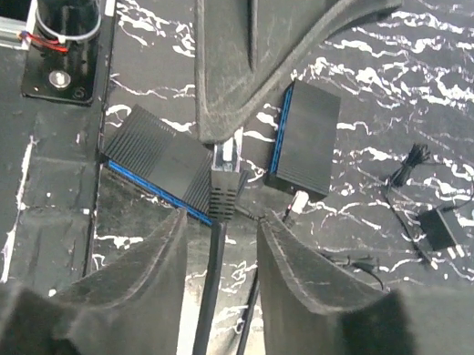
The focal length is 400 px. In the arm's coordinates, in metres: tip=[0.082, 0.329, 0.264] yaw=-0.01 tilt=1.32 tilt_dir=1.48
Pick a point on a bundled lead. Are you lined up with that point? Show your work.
Bundled lead: pixel (409, 166)
Spot straight below the gripper: (136, 294)
Error right in the image ~ 0.309 m
Error up in the image ~ 0.154 m
Image right, in the arm's axes = (cos(yaw), sin(yaw)) = (cos(-0.01), sin(-0.01)) = (1.000, -0.010)
Image up, in the arm's axes = (-sin(yaw), cos(yaw)) = (0.010, 1.000)
Move = error right * image right + error up * image up = 0.309 * (1.000, -0.010) + 0.154 * (0.010, 1.000) = (0.311, 0.151) m
New position = tip + move = (0.082, 0.329) + (0.311, 0.151) = (0.393, 0.480) m
Length of the move = sqrt(0.311**2 + 0.151**2) = 0.346 m
Lined up (within 0.02 m)? 0.346 >= 0.02, so no
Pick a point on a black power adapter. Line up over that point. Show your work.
Black power adapter: pixel (437, 229)
Spot straight below the gripper: (136, 294)
Error right in the image ~ 0.350 m
Error up in the image ~ 0.083 m
Image right, in the arm's axes = (cos(yaw), sin(yaw)) = (cos(-0.01), sin(-0.01)) = (1.000, -0.010)
Image up, in the arm's axes = (-sin(yaw), cos(yaw)) = (0.010, 1.000)
Move = error right * image right + error up * image up = 0.350 * (1.000, -0.010) + 0.083 * (0.010, 1.000) = (0.351, 0.080) m
New position = tip + move = (0.082, 0.329) + (0.351, 0.080) = (0.433, 0.409) m
Length of the move = sqrt(0.351**2 + 0.080**2) = 0.360 m
Already lined up (within 0.02 m)? 0.360 >= 0.02, so no
